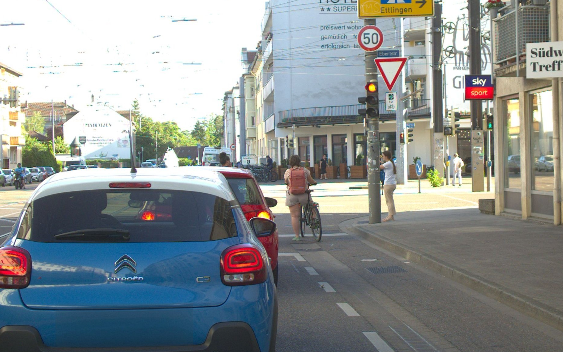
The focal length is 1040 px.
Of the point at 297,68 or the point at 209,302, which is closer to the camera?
the point at 209,302

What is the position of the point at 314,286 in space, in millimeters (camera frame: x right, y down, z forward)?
(410, 1367, 12955)

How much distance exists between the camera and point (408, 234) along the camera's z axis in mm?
19403

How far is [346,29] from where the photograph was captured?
74018mm

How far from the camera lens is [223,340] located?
555 cm

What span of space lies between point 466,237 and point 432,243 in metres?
1.01

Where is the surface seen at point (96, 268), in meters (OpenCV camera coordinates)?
(-1.00, 0.50, 5.61)

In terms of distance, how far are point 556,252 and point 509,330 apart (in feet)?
18.8

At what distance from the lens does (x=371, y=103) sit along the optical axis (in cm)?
7430

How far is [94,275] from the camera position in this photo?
559 cm

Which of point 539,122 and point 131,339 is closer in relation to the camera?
point 131,339

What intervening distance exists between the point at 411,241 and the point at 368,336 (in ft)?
28.5

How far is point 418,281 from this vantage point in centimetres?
1324

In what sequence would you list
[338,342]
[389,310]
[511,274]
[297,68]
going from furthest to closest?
[297,68] > [511,274] > [389,310] > [338,342]

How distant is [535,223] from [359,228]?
400cm

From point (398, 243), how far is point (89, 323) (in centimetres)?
1246

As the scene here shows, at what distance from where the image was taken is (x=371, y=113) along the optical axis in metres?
74.3

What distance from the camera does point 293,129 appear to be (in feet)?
243

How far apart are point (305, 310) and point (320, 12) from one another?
211ft

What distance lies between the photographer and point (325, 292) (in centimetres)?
1254

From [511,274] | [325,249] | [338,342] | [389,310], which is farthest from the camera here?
[325,249]

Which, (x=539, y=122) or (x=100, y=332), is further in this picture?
(x=539, y=122)

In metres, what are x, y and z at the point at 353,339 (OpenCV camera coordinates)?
(0.63, 1.41, 9.09)
